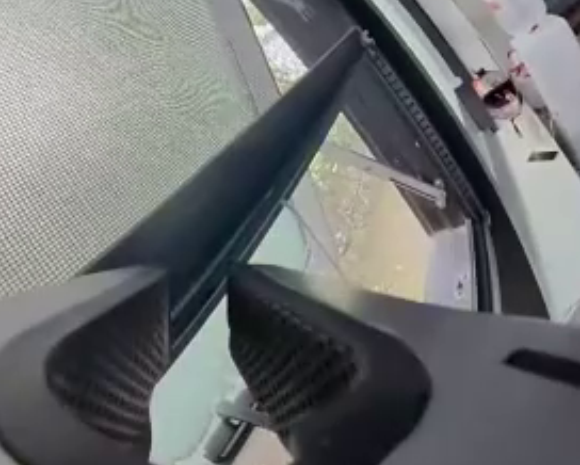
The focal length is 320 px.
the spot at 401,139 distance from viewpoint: 55.4 cm.
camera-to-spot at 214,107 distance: 45.8 cm.
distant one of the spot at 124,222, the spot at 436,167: The spot at 436,167.
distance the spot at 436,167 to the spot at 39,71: 60.1 cm.
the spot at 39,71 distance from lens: 21.8 cm.
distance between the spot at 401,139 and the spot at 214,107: 32.7 cm.
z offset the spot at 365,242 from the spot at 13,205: 51.4 cm.
